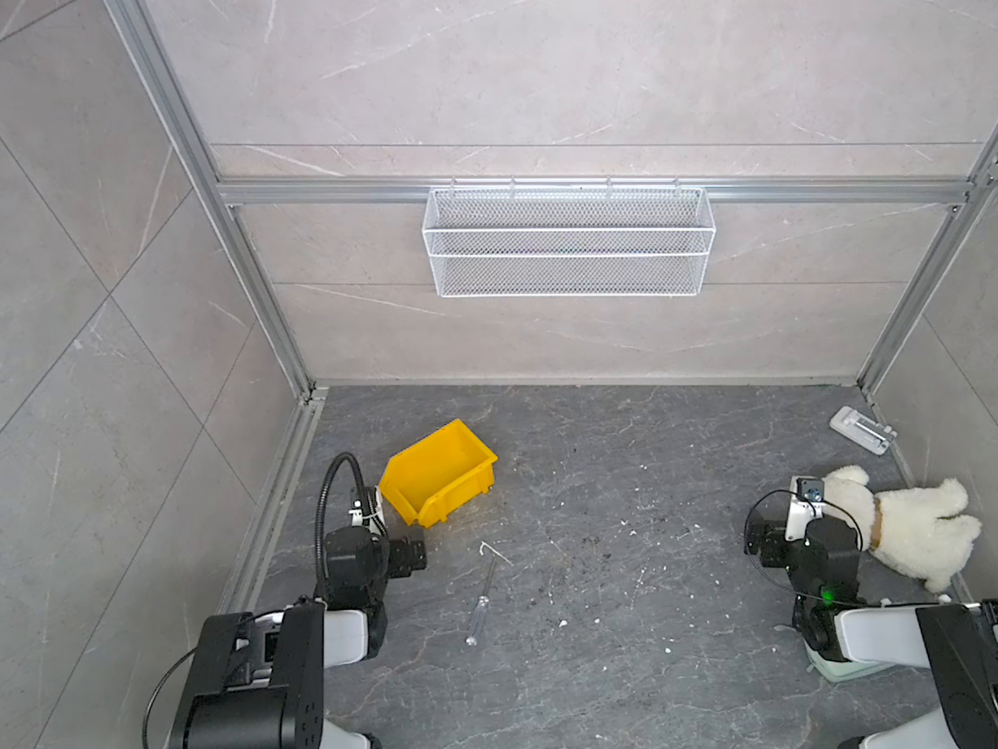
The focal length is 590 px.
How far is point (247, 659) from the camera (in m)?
0.51
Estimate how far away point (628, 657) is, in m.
0.88
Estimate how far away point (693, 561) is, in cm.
97.6
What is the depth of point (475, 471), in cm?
100.0
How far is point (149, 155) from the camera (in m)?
0.82
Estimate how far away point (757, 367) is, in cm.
124.5
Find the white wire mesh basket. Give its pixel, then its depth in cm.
(514, 247), 102.9 cm
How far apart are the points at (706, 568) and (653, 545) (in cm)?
9.2
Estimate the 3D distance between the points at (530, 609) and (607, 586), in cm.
12.9
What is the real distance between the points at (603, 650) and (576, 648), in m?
0.04
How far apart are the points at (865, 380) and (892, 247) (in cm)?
30.8
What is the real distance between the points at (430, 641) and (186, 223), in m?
0.74
